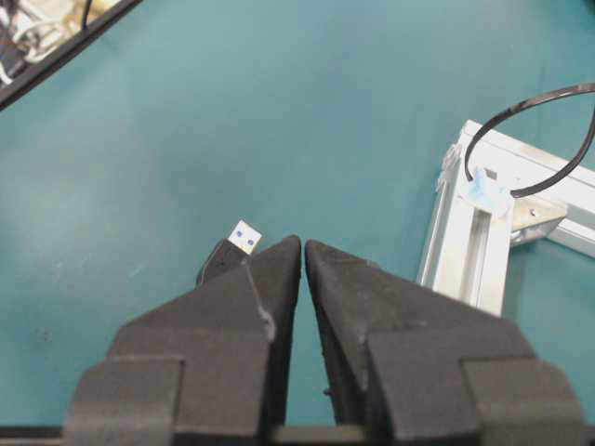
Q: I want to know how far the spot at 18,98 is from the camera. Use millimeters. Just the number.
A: 279
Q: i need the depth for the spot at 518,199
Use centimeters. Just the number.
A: 28.6
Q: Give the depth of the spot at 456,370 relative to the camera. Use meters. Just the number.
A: 0.071
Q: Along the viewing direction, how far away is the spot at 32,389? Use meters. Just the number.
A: 0.208
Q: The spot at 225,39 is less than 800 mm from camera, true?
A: Yes
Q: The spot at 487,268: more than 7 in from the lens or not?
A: Yes
